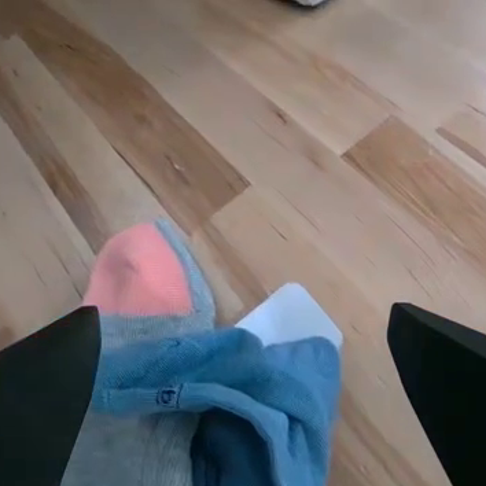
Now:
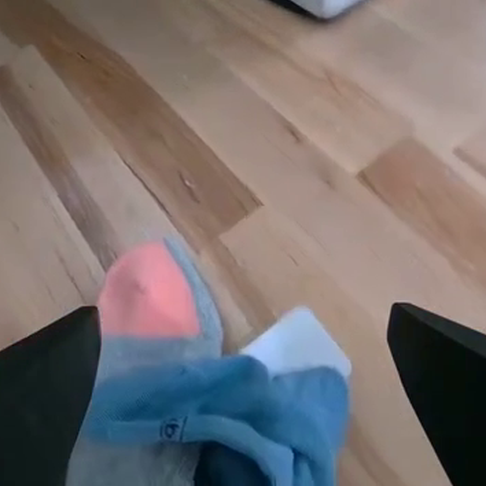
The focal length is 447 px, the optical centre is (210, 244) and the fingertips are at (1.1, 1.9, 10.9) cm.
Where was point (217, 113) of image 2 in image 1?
[205, 98]
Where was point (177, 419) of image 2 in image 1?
[173, 386]
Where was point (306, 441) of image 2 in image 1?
[300, 406]
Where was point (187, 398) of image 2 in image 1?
[182, 369]
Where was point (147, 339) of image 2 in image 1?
[141, 317]
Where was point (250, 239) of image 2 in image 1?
[240, 219]
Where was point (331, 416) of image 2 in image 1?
[324, 383]
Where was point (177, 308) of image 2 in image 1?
[170, 287]
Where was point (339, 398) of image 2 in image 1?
[332, 367]
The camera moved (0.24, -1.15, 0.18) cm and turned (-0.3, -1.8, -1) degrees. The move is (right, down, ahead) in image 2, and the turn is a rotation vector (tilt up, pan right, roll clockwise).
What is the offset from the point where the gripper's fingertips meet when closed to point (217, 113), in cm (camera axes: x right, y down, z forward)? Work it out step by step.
Match in image 1: (205, 98)
Lens distortion: small
With the camera's turn undone = (205, 98) rotated by (0.3, 1.8, 1) degrees = (222, 95)
Disparity in y = 95 - 113 = -18 px
Pixels from centre = 95 - 244 = -149 px
Depth = (focal length * move down - pixels from centre * move ahead) / disparity = (447 * (-1.15) - (-149) * 0.18) / (-18) = (-514.05 - (-26.82)) / (-18) = -487.23 / (-18) = 27.1 cm
Right of the camera = (x - centre x) * depth / focal length = (217 - 210) * 27.1 / 447 = 0.4 cm
Down from the camera = (y - centre y) * depth / focal length = (113 - 244) * 27.1 / 447 = -7.9 cm
From the fingertips = (right, down, depth) - fingertips = (0.4, -7.9, 27.1) - (1.1, 1.9, 10.9) = (-0.7, -9.8, 16.2) cm
Between the fingers? no
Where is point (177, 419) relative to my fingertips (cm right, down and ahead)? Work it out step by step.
Match in image 1: (173, 386)
Lens distortion: small
With the camera's turn undone = (173, 386) rotated by (0.3, 1.8, 1) degrees = (185, 383)
Disparity in y = 383 - 419 = -36 px
Pixels from centre = 383 - 244 = 139 px
Depth = (focal length * move down - pixels from centre * move ahead) / disparity = (447 * (-1.15) - 139 * 0.18) / (-36) = (-514.05 - 25.02) / (-36) = -539.07 / (-36) = 15.0 cm
Right of the camera = (x - centre x) * depth / focal length = (177 - 210) * 15.0 / 447 = -1.1 cm
Down from the camera = (y - centre y) * depth / focal length = (419 - 244) * 15.0 / 447 = 5.9 cm
From the fingertips = (right, down, depth) - fingertips = (-1.1, 5.9, 15.0) - (1.1, 1.9, 10.9) = (-2.2, 4.0, 4.1) cm
Between the fingers? no
